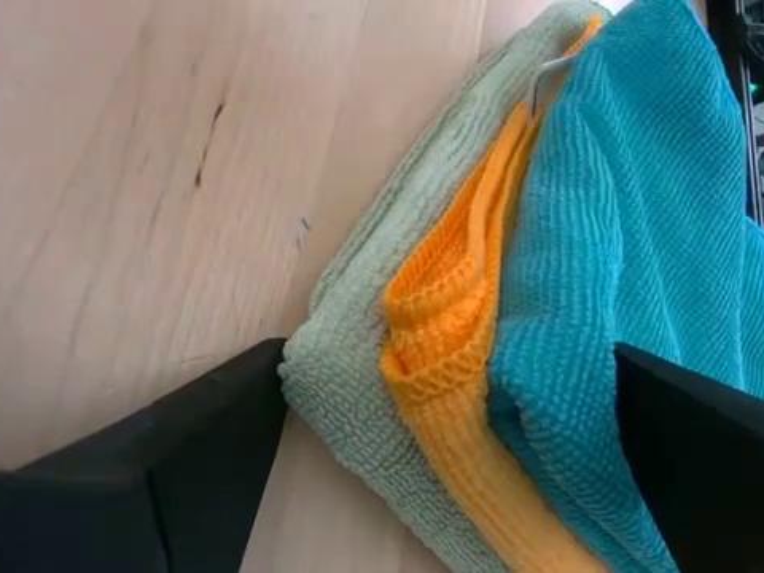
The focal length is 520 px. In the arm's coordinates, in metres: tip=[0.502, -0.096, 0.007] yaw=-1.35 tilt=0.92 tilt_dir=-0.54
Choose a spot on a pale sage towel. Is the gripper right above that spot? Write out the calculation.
Pale sage towel: pixel (339, 370)
Going straight down, the gripper lands at: (436, 375)
Gap right in the picture: about -0.023 m
Gap up in the picture: about 0.000 m
Picture right, in the arm's axes = (cos(yaw), sin(yaw)) = (cos(-1.35), sin(-1.35)) = (0.219, -0.976)
Picture up, in the arm's axes = (-sin(yaw), cos(yaw)) = (0.976, 0.219)
Move = gap right * picture right + gap up * picture up = -0.023 * (0.219, -0.976) + 0.000 * (0.976, 0.219) = (-0.005, 0.022) m
Target = tip + move = (0.502, -0.096) + (-0.005, 0.022) = (0.497, -0.074) m
Length of the move = sqrt((-0.005)^2 + 0.022^2) = 0.023 m
Lined up (within 0.02 m)? 0.023 >= 0.02, so no
